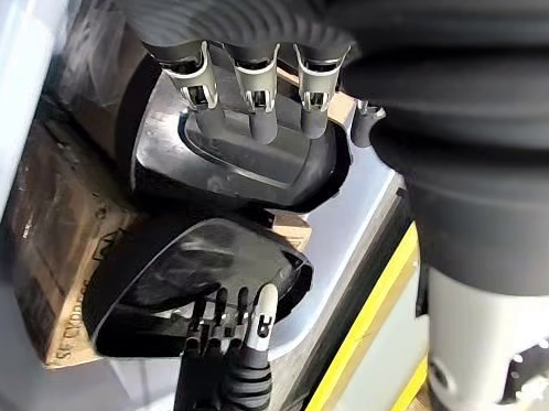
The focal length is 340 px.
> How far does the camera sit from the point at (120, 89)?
326mm.
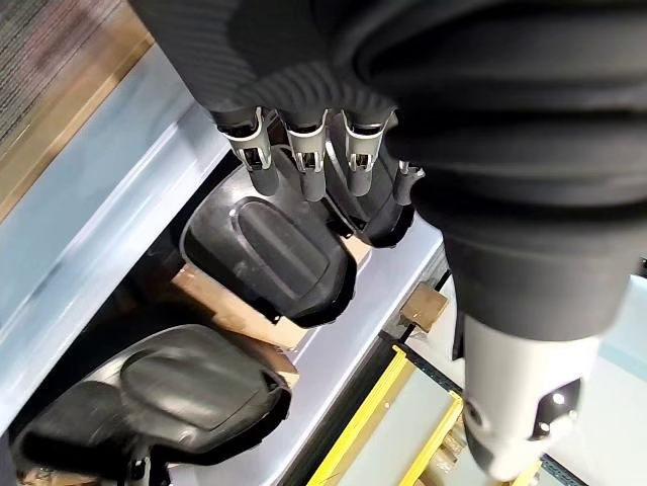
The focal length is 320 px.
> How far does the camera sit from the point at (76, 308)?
157mm.
